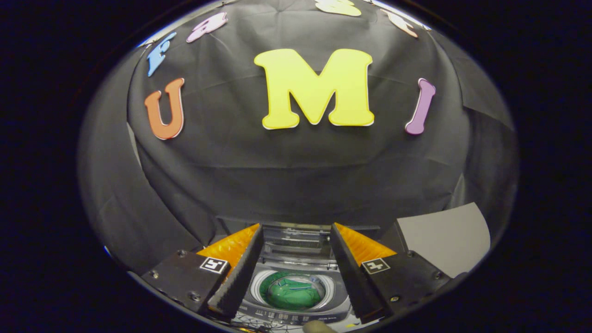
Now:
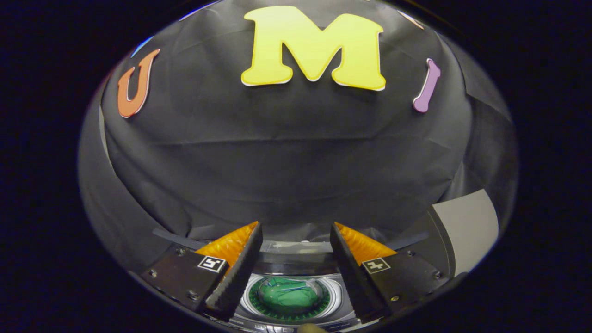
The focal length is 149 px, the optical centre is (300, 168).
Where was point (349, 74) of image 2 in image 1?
[342, 115]
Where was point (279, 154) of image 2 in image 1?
[294, 178]
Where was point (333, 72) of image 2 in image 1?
[329, 115]
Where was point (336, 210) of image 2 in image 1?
[342, 222]
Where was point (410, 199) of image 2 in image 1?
[412, 212]
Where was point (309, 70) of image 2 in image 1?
[311, 115]
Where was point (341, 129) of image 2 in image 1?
[340, 158]
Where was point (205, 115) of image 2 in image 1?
[236, 148]
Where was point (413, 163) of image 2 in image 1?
[410, 180]
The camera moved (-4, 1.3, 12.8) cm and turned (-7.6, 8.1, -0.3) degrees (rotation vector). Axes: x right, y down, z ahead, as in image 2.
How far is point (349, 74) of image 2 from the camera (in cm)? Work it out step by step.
Match in image 1: (342, 115)
Lens distortion: too large to triangulate
Depth: about 25.9 cm
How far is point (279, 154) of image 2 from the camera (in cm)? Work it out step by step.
Match in image 1: (294, 178)
Lens distortion: small
Without the rotation = (294, 178) rotated by (7.6, -8.1, 0.3) degrees = (273, 158)
Shift in x = 273 - 279 = -6 px, too small to triangulate
Depth: about 39.3 cm
